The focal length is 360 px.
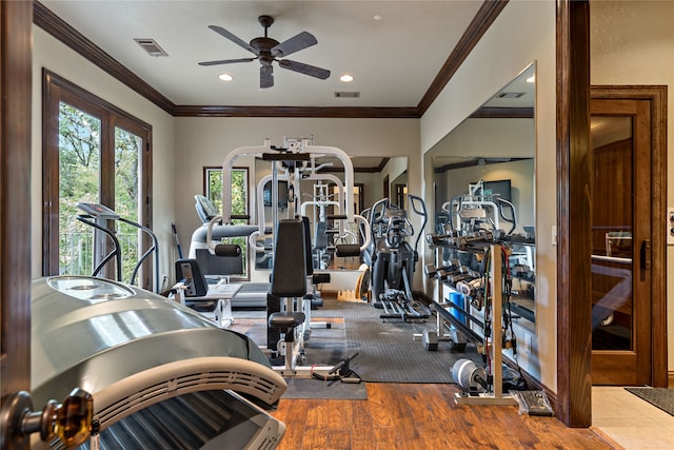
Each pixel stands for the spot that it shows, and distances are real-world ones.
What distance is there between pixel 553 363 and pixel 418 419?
34.5 inches

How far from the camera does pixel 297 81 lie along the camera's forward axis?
179 inches

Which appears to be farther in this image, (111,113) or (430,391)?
(111,113)

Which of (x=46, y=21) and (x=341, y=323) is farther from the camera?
(x=341, y=323)

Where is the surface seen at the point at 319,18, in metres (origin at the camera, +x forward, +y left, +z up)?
(3.21, 0.16, 1.85)

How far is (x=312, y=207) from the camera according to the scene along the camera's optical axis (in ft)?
20.3

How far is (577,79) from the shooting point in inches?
78.9

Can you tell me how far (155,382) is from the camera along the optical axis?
0.58 m

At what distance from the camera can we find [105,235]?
390cm

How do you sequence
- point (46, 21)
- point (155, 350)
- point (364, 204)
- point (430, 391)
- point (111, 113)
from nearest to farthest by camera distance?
point (155, 350) → point (430, 391) → point (46, 21) → point (111, 113) → point (364, 204)

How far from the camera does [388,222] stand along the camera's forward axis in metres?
4.61

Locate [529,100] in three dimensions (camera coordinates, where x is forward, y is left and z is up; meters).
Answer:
(2.45, -1.31, 0.85)

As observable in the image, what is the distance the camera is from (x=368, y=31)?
3395mm

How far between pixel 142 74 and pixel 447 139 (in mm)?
3813

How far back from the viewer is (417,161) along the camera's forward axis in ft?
18.7

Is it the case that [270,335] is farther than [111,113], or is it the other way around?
[111,113]

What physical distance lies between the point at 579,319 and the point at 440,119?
10.4 ft

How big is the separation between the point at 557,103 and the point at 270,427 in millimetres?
2264

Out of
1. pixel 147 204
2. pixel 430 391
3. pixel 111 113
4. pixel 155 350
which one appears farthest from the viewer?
pixel 147 204

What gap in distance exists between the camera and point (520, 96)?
256 centimetres

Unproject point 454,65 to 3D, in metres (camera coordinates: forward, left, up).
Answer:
(3.95, -1.29, 1.75)

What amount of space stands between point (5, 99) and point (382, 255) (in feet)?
13.4

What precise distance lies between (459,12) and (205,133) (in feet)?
13.4
